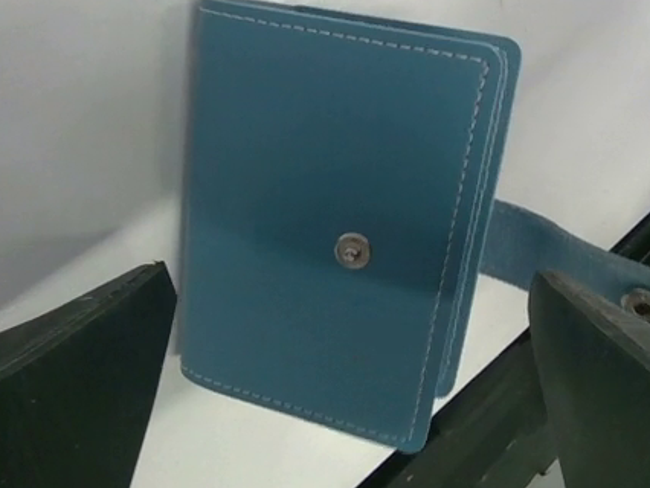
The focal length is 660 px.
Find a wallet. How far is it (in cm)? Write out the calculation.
Pixel: (348, 226)
Opposite edges: (383, 443), (436, 27)
Size in pixels = √((436 - 383)² + (443 - 27)²) = 419 px
Actual size ≈ 10.5 cm
Depth = focal length · actual size / size in pixels = 660 · 10.5 / 419 = 16.5 cm
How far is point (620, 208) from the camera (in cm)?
39.3
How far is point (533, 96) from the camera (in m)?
0.28
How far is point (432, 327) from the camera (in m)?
0.16
